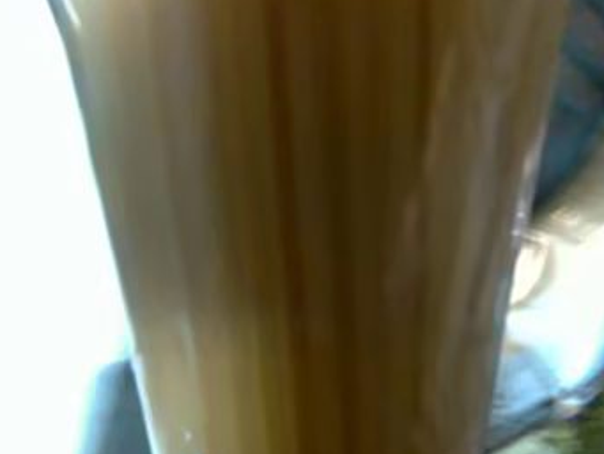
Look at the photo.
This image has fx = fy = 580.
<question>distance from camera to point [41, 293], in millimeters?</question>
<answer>320 mm</answer>
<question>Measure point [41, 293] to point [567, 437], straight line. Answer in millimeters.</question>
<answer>279 mm</answer>
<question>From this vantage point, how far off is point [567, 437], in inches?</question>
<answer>10.3 in</answer>
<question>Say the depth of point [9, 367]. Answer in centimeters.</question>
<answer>31.6 cm</answer>
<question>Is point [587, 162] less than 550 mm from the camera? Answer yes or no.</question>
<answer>yes</answer>
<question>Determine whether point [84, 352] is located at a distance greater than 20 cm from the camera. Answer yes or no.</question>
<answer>yes</answer>
